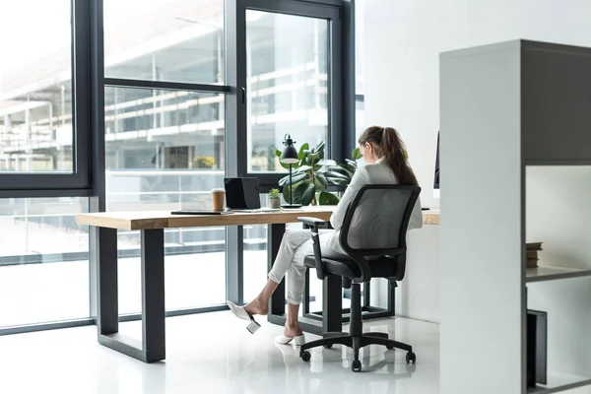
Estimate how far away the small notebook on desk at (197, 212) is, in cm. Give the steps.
Edges: (170, 212), (230, 212)
True size ≈ 33.0 cm
Size in pixels = 230 − 170 = 60 px
Focal length ≈ 770 px
Depth = focal length × true size / size in pixels = 770 × 33.0 / 60 = 423.5 cm
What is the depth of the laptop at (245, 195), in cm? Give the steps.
Edges: (225, 193), (259, 193)
True size ≈ 20.7 cm
Size in pixels = 259 − 225 = 34 px
Depth = focal length × true size / size in pixels = 770 × 20.7 / 34 = 468.8 cm
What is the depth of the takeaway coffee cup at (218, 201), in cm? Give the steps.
Edges: (218, 189), (218, 211)
True size ≈ 13.1 cm
Size in pixels = 211 − 189 = 22 px
Depth = focal length × true size / size in pixels = 770 × 13.1 / 22 = 458.5 cm
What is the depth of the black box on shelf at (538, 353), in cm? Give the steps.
Edges: (534, 310), (534, 387)
True size ≈ 27.2 cm
Size in pixels = 387 − 310 = 77 px
Depth = focal length × true size / size in pixels = 770 × 27.2 / 77 = 272.0 cm
